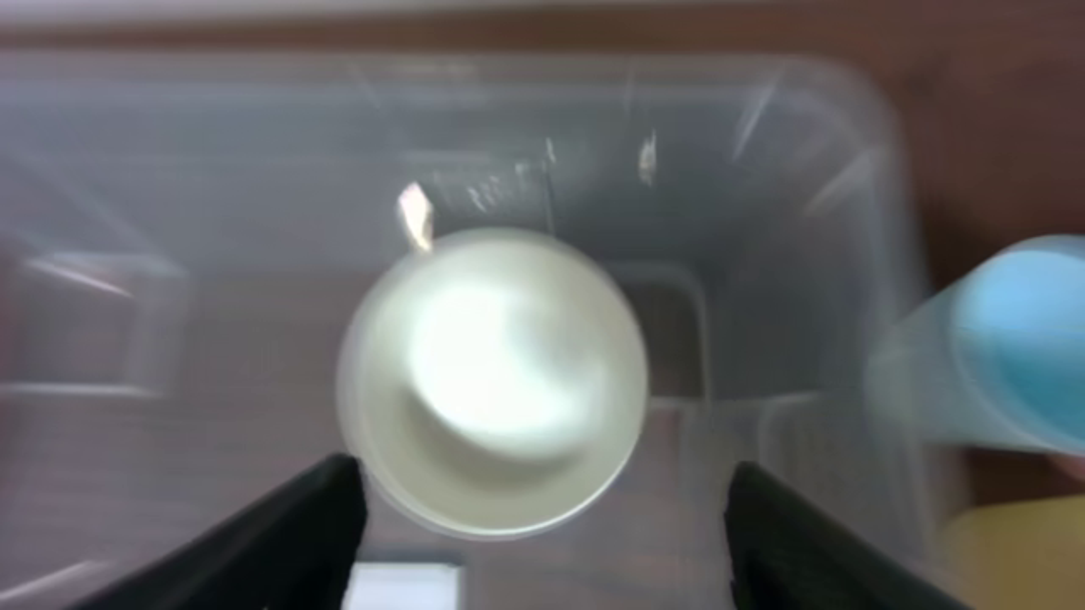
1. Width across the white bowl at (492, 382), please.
approximately 11.7 cm
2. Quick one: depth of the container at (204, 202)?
approximately 23.0 cm
